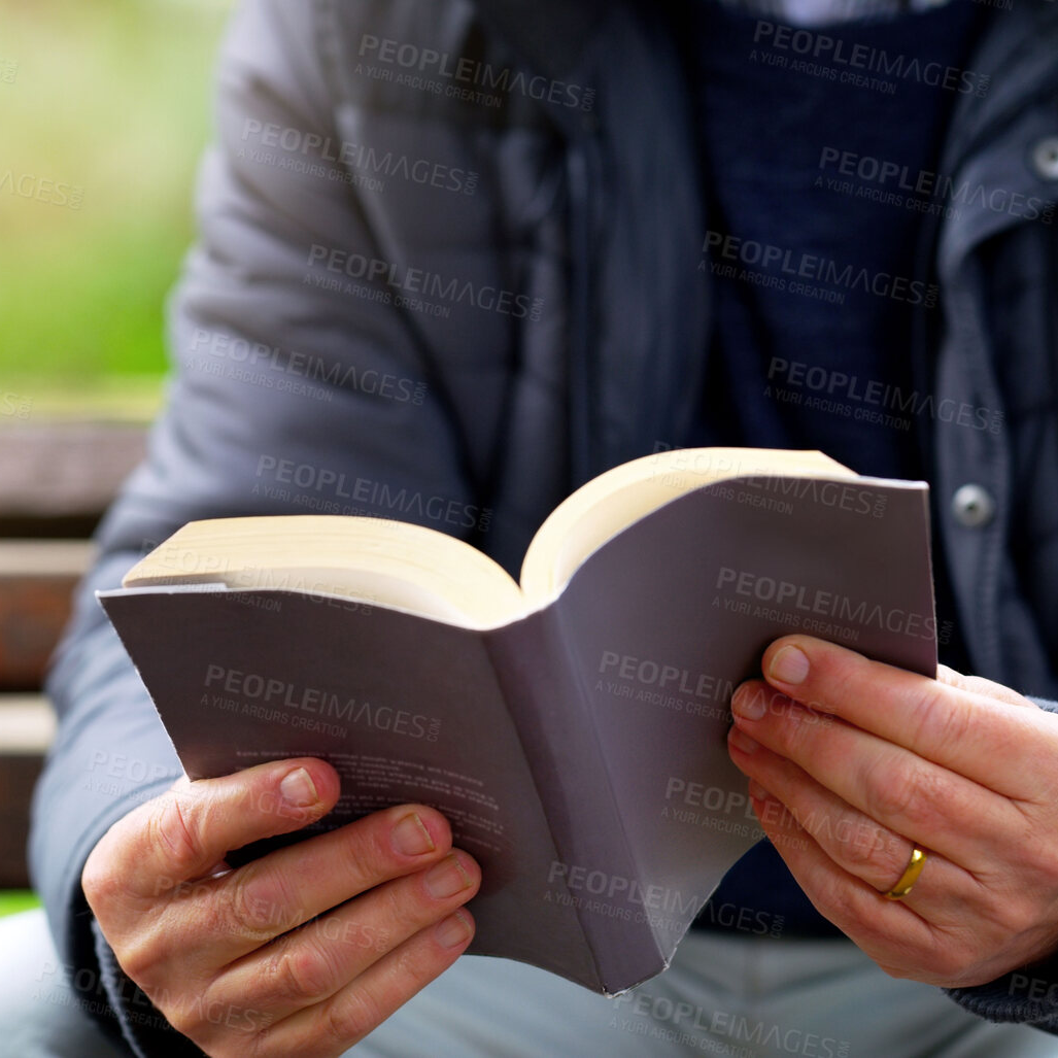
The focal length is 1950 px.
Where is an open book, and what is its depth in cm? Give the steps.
Position in the image: (540, 677)
Edges: (155, 702), (930, 641)
Size in the image = √((930 − 155)² + (702 − 641)²) = 777 px
Actual size ≈ 23.0 cm
Distance = focal length × actual size / size in the image = 1950 × 23.0 / 777 = 57.7 cm
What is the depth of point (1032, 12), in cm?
81.4
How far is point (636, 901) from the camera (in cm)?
59.5
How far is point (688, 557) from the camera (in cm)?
57.1
